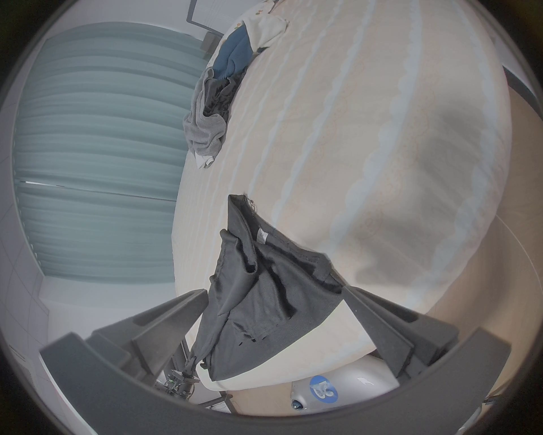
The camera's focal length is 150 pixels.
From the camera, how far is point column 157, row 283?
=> 2002mm.
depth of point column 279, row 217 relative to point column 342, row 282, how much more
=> 65mm.
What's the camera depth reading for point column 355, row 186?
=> 108mm.
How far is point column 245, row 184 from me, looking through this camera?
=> 240mm.
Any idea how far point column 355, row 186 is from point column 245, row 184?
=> 175mm.
